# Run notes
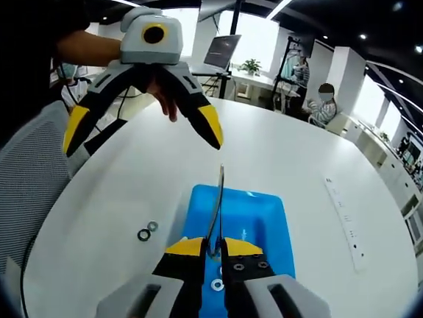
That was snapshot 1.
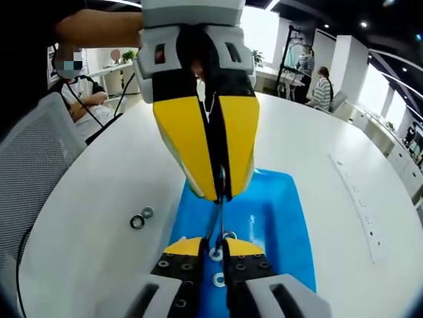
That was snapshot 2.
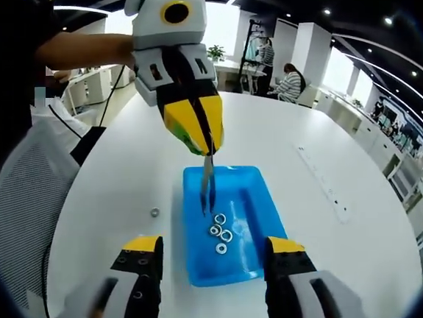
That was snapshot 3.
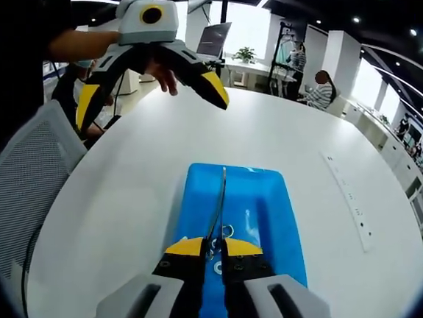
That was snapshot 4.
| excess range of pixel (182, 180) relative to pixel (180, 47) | 0.075 meters |
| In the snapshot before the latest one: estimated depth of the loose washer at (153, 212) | 0.225 meters |
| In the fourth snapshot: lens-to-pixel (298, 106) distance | 0.635 meters |
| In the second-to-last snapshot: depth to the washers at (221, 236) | 0.204 meters |
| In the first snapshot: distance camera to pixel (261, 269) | 0.062 meters |
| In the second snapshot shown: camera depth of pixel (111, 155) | 0.249 meters |
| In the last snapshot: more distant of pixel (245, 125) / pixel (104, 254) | pixel (245, 125) |
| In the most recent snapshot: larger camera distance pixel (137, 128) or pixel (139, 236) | pixel (137, 128) |
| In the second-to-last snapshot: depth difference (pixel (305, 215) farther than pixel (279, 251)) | 0.167 meters |
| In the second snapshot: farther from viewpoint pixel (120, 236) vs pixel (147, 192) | pixel (147, 192) |
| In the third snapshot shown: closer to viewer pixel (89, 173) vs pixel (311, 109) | pixel (89, 173) |
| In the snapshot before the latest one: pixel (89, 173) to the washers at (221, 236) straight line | 0.301 meters |
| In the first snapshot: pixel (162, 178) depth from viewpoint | 0.269 meters |
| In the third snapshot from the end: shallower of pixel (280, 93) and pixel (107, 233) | pixel (107, 233) |
